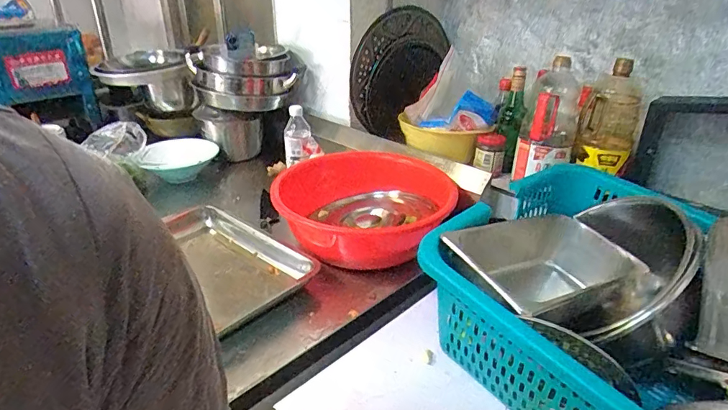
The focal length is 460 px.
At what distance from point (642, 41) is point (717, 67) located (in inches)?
7.83

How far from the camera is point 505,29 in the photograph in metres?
1.226

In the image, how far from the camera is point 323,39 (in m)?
1.333

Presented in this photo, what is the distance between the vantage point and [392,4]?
3.669 feet

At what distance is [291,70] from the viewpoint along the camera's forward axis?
4.511 ft

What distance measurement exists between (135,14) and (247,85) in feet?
3.943

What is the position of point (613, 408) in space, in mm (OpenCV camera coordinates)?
(253, 206, 468)

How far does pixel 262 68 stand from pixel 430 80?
1.696 ft

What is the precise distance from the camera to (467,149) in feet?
3.696

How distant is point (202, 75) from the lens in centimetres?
130.0

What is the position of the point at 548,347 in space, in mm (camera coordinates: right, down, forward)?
(211, 163, 526)

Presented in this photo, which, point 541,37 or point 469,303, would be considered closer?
point 469,303

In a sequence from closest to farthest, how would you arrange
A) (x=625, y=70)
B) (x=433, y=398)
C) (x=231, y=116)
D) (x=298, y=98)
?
(x=433, y=398) → (x=625, y=70) → (x=231, y=116) → (x=298, y=98)

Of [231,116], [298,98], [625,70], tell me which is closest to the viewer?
[625,70]

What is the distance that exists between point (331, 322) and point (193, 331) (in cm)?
54.0

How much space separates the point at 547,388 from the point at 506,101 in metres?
0.902

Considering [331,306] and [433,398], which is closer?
[433,398]

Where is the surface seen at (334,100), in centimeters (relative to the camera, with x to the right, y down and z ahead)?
(-8.4, -30.3, 133.4)

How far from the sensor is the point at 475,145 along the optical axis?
1.114 meters

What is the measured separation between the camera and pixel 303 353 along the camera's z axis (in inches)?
29.68

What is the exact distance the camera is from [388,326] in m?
0.821

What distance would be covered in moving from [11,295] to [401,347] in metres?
0.660

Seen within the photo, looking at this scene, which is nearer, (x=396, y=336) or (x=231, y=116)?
(x=396, y=336)
